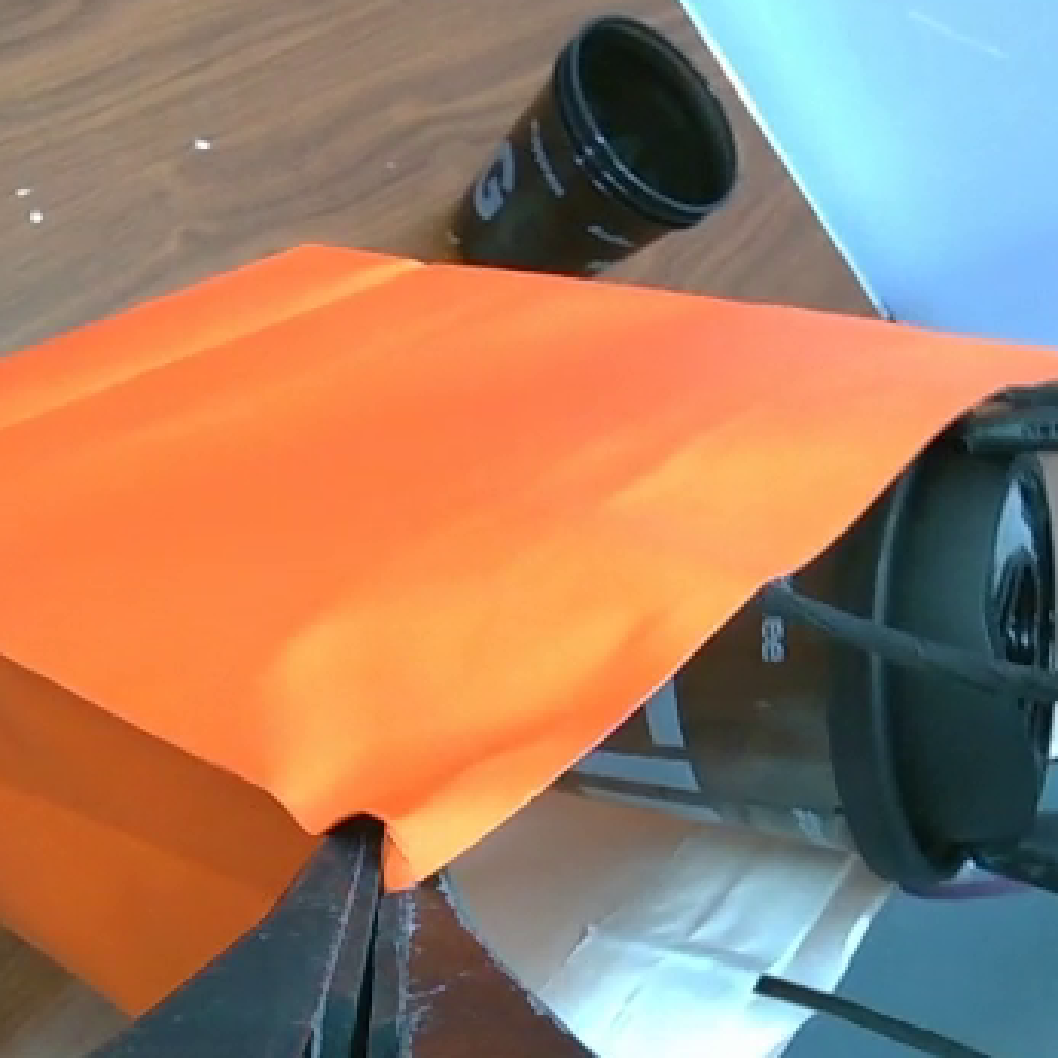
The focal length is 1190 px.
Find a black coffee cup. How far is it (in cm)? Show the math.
Pixel: (654, 120)
Opposite edges: (520, 119), (682, 227)
Size in pixels = √((682 - 520)² + (227 - 119)²) = 195 px
True size ≈ 8.0 cm
Depth = focal length · true size / size in pixels = 1190 · 8.0 / 195 = 48.8 cm
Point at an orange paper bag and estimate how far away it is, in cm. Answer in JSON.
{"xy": [321, 538], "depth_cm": 19.2}
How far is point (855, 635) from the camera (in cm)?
18.6
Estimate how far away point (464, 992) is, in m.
0.090
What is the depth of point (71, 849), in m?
0.200
